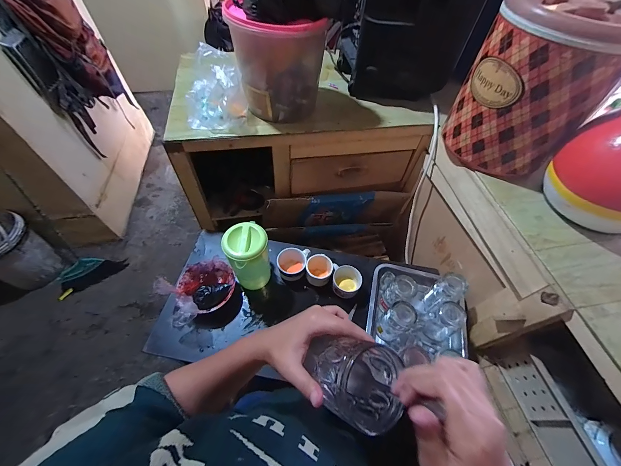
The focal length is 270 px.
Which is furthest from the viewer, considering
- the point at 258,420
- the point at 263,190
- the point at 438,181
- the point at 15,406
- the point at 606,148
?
the point at 15,406

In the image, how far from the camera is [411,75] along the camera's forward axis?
87.0 cm

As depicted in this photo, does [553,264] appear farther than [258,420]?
Yes

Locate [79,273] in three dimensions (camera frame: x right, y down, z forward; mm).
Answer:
(-1392, 244, 1610)

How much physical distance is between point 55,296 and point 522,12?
7.710ft

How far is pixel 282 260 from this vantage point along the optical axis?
0.86 m

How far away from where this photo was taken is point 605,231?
2.042 ft

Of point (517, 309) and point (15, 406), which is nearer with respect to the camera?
point (517, 309)

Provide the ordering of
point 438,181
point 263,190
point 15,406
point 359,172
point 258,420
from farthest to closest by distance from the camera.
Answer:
point 15,406 → point 263,190 → point 359,172 → point 438,181 → point 258,420

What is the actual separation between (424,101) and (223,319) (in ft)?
3.17

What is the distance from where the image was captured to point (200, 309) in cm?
70.8

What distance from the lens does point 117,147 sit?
71.74 inches

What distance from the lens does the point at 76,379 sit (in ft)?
4.61

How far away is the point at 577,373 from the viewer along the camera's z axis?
2.137 feet

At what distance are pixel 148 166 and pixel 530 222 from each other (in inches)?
99.98

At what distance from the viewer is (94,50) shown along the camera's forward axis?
4.854 ft

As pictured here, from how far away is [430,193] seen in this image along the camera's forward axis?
0.91m

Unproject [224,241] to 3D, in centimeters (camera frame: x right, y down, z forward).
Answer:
(-21.2, 2.0, 65.6)

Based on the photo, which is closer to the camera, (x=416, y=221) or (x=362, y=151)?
(x=362, y=151)

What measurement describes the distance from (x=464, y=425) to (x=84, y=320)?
207.3 centimetres

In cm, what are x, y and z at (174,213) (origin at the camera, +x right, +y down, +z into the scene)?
(-99.0, -14.4, 194.1)

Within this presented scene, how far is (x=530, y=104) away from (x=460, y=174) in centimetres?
22.3

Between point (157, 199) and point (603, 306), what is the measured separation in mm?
2377
